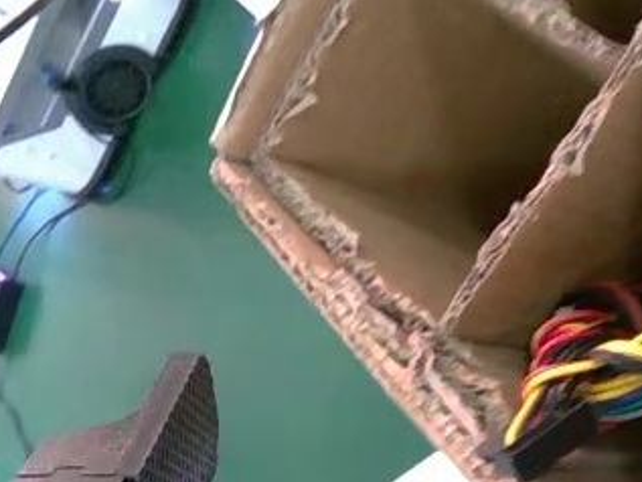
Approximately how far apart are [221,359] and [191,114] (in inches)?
22.09

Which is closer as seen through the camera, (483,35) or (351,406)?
(483,35)

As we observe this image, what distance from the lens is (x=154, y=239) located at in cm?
204.8

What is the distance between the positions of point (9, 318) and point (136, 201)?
59.5cm

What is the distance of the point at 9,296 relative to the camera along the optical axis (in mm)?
2434

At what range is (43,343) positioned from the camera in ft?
7.543

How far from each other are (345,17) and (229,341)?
1.581m

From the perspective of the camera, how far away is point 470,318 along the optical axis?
23.1 centimetres

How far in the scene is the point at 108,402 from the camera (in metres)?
2.073

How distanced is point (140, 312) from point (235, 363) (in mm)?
348

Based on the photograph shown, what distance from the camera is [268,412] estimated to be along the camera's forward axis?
1.714 meters

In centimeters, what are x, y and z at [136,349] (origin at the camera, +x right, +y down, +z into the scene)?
(-40.6, 24.6, 203.2)

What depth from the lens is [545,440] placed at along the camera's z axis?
7.32 inches

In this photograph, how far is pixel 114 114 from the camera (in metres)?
2.027

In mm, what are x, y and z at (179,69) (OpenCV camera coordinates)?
(-310, -379, 2094)

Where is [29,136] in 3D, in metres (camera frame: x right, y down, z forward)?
(-0.612, -0.216, 2.010)

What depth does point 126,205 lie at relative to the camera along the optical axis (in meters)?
2.143

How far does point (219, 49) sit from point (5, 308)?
0.958 meters

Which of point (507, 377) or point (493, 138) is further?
point (493, 138)

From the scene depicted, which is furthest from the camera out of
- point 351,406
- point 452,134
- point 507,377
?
point 351,406

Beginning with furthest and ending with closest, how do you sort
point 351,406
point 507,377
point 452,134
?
point 351,406 > point 452,134 > point 507,377

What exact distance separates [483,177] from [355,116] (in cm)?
7.5

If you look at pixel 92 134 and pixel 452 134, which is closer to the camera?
pixel 452 134
